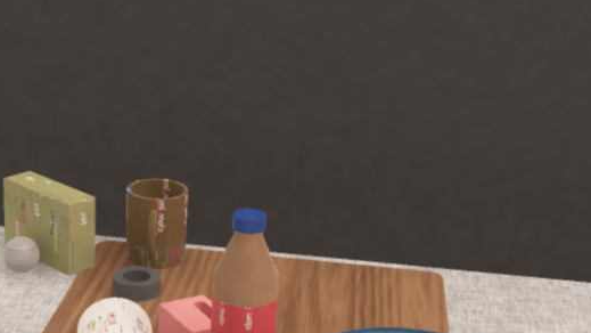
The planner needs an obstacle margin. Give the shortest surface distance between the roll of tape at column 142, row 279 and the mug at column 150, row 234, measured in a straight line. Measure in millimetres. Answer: 13 mm
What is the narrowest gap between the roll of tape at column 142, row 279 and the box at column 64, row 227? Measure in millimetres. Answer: 55 mm
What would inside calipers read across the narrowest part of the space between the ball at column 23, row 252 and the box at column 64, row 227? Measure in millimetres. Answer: 8 mm
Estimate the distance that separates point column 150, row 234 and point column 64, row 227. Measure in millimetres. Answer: 102 mm
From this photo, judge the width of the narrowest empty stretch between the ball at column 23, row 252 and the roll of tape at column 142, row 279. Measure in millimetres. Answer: 98 mm
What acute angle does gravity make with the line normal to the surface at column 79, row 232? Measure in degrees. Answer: 90°
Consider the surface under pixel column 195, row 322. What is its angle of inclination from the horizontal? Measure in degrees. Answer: 0°
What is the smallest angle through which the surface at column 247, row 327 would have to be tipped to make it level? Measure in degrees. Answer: 90°
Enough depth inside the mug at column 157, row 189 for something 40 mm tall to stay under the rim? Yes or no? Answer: yes
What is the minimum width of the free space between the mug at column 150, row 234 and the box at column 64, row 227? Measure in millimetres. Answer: 43 mm
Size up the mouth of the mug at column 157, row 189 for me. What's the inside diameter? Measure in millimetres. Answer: 65 mm
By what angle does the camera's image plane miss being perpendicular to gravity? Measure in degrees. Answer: 71°
